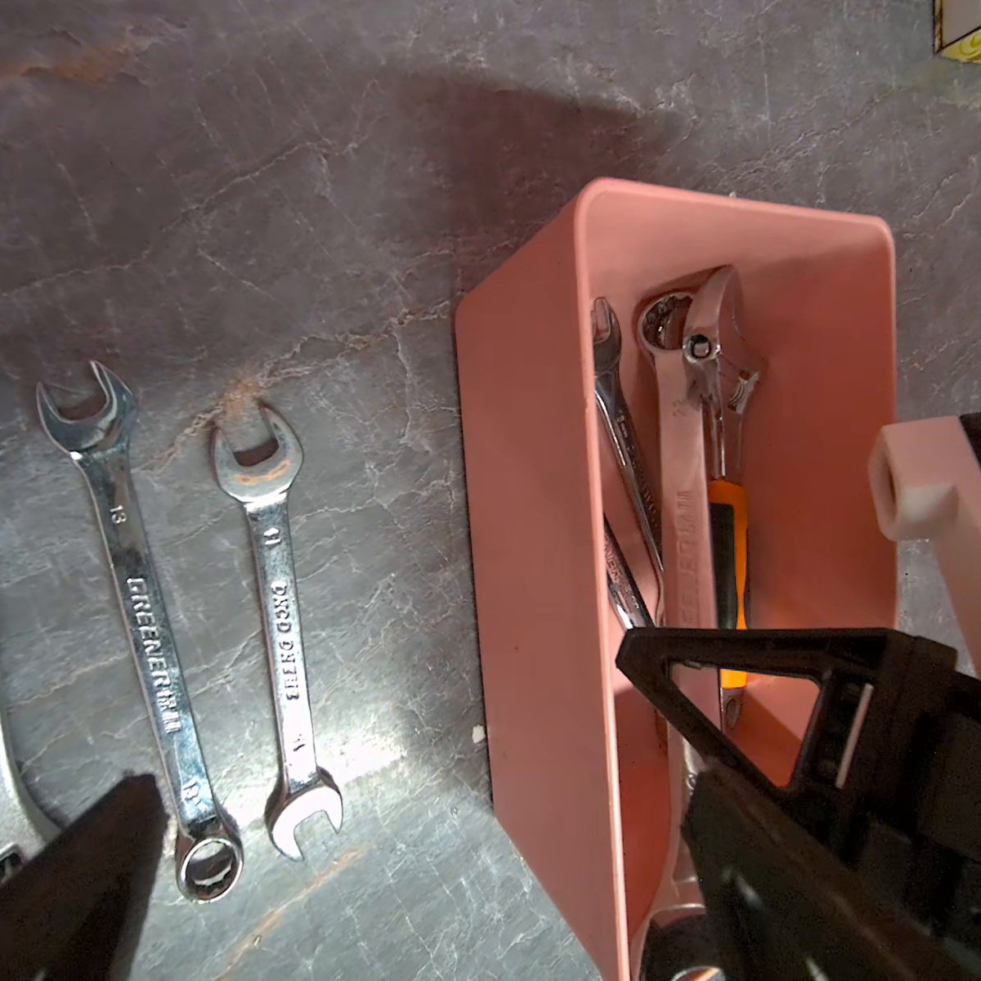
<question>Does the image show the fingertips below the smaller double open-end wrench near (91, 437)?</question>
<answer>yes</answer>
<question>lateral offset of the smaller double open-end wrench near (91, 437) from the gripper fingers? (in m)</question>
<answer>left by 0.102 m</answer>
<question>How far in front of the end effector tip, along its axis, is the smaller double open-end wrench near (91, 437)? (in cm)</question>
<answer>about 9.4 cm</answer>
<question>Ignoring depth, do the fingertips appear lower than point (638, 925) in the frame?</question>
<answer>no</answer>
